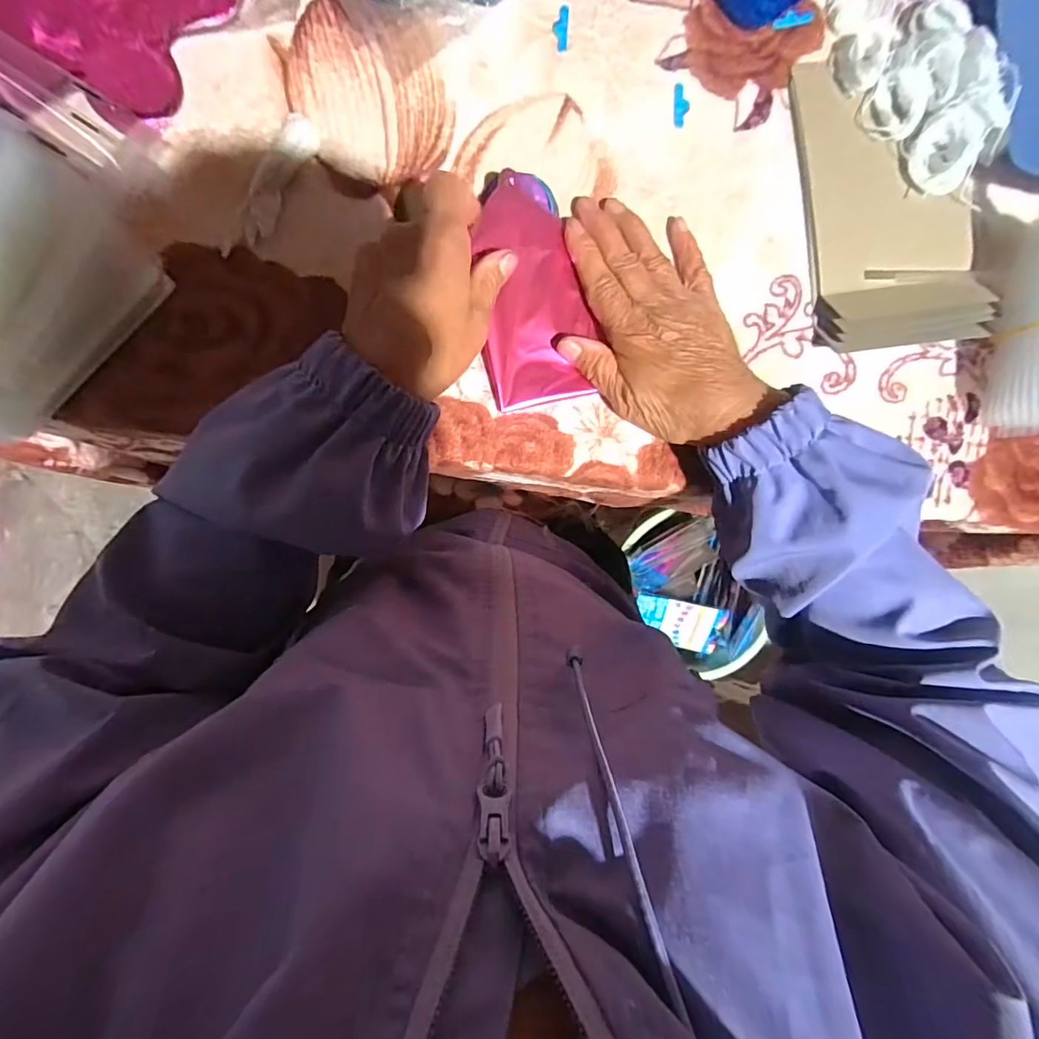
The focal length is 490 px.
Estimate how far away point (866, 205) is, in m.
0.322
